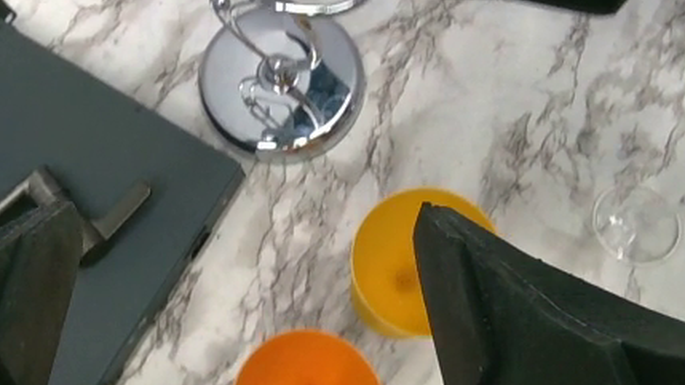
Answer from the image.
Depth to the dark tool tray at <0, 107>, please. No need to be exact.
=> It's 53 cm away.
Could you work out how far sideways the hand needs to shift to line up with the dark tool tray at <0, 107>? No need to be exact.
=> 22 cm to the left or so.
